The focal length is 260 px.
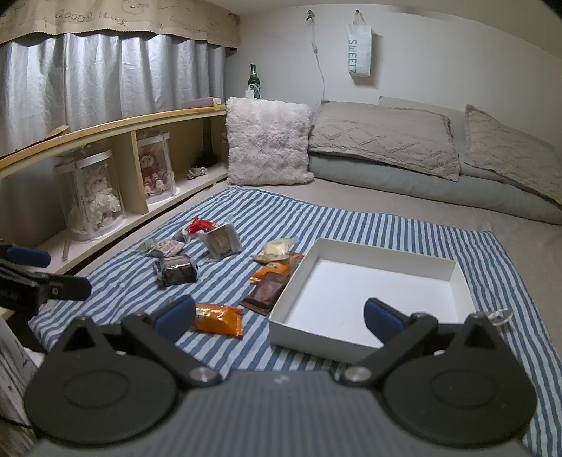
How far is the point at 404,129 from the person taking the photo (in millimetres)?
1023

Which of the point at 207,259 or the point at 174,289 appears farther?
the point at 207,259

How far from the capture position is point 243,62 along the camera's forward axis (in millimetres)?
1356

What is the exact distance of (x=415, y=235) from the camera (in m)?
0.675

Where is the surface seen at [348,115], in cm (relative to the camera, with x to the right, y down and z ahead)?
(32.7, -59.0, 113.5)

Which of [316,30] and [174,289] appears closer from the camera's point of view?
[174,289]

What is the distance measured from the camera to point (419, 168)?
0.981m

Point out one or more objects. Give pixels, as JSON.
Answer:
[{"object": "white box", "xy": [372, 292]}]

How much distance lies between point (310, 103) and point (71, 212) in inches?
52.16

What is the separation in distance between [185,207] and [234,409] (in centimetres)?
85.5

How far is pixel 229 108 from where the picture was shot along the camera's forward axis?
952 mm

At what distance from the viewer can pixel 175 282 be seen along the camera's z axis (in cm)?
47.0

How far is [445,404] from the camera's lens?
39 millimetres

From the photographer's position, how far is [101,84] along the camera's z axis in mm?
660

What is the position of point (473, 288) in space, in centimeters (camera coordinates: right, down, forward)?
(42.5, 11.3, 45.2)

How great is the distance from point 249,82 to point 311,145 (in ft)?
2.166

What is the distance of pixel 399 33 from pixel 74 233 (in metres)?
1.693

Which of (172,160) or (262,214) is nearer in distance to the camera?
(262,214)
